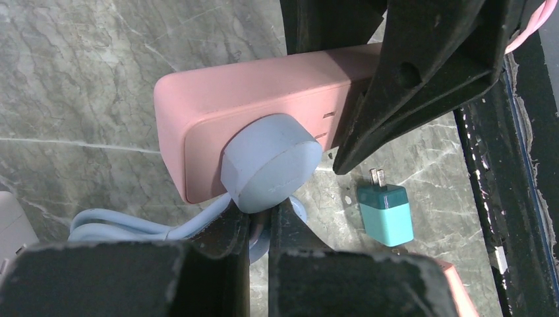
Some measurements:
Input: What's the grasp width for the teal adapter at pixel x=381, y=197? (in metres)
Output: approx. 0.041 metres
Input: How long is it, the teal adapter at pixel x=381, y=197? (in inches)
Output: approx. 2.5 inches
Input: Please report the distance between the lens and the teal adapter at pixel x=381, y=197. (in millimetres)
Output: approx. 225 millimetres
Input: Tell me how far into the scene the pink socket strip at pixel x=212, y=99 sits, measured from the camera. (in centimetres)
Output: approx. 8.7 centimetres
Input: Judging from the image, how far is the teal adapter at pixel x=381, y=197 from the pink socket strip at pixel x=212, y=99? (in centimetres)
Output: approx. 17.9 centimetres
